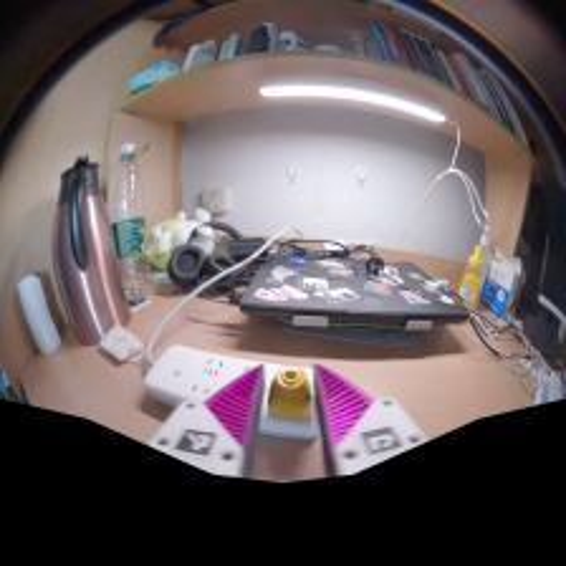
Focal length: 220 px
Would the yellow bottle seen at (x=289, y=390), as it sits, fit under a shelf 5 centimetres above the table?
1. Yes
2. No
2
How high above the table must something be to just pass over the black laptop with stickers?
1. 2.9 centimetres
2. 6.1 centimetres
2
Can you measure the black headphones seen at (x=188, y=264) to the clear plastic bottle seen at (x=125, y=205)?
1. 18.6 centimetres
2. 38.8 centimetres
1
